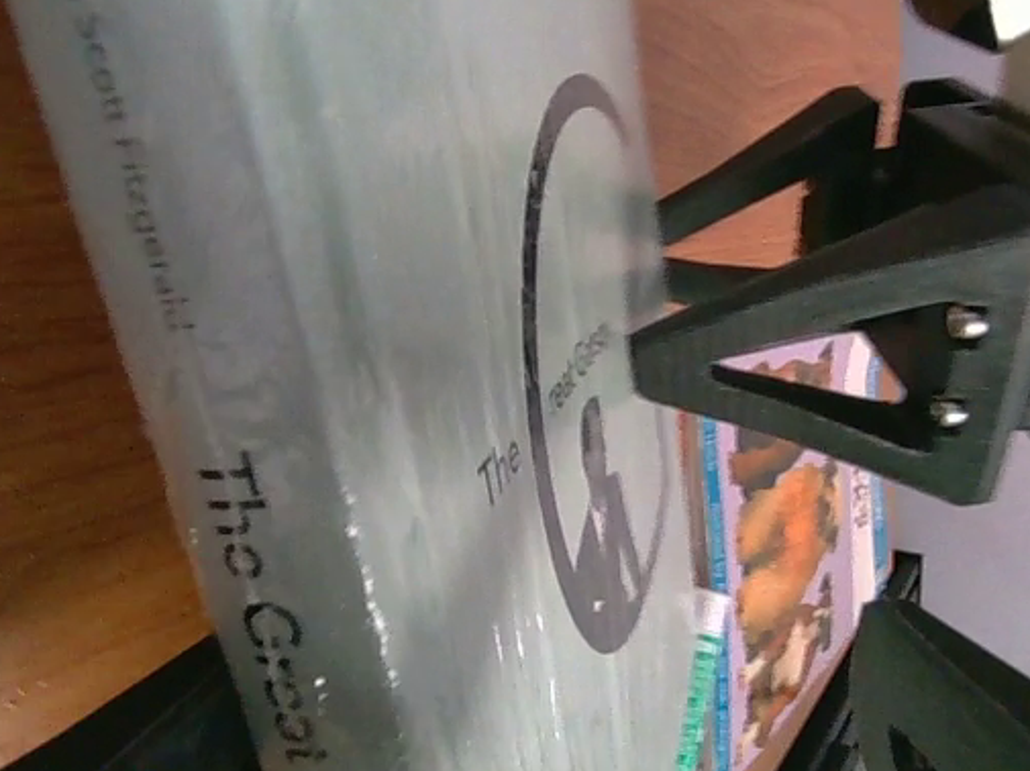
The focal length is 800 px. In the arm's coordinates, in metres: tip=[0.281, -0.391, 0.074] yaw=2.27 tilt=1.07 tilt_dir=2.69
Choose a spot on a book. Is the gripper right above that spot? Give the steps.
Book: pixel (345, 378)
Going straight down, the gripper lands at: (530, 633)
Gap right in the image ≈ -0.034 m
Gap up in the image ≈ 0.035 m
Image right, in the arm's axes = (cos(yaw), sin(yaw)) = (cos(2.27), sin(2.27)) = (-0.644, 0.765)
Image up, in the arm's axes = (-sin(yaw), cos(yaw)) = (-0.765, -0.644)
Move = gap right × image right + gap up × image up = -0.034 × (-0.644, 0.765) + 0.035 × (-0.765, -0.644) = (-0.005, -0.049) m
Target = tip + move = (0.281, -0.391) + (-0.005, -0.049) = (0.276, -0.440) m
Distance to move = √((-0.005)² + (-0.049)²) = 0.049 m
Lined up (within 0.02 m)? 0.049 ≥ 0.02, so no
